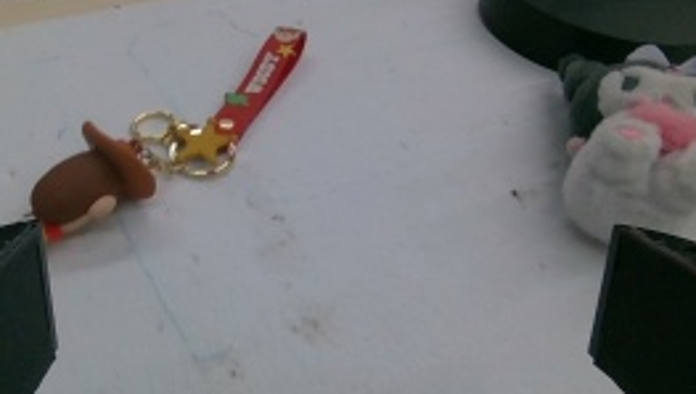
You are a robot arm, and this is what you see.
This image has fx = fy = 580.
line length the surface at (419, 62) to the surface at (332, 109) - 8.0 centimeters.
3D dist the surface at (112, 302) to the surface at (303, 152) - 11.9 centimeters.
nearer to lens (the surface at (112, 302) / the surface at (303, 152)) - The surface at (112, 302).
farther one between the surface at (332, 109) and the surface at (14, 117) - The surface at (332, 109).
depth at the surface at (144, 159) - 25.7 centimeters.
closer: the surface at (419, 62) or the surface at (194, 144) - The surface at (194, 144).
